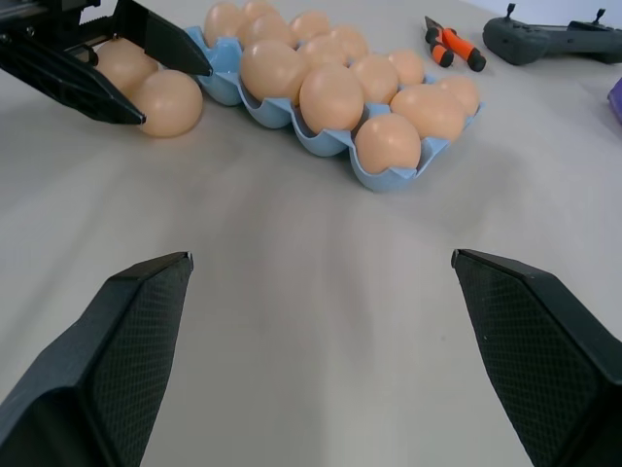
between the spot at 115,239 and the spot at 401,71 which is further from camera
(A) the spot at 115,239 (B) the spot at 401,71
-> (B)
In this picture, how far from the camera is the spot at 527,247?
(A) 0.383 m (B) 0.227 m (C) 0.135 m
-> (B)
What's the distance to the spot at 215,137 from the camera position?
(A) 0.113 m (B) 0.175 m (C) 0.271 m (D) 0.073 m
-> (C)
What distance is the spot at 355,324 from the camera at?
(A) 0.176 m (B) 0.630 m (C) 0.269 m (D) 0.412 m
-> (A)
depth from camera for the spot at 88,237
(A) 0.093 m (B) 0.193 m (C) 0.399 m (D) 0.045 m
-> (B)
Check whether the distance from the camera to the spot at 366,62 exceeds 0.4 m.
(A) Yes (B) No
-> (B)
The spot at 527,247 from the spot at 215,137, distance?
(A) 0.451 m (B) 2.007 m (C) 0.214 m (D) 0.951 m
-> (C)
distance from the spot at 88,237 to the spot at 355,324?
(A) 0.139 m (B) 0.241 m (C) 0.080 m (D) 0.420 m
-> (A)
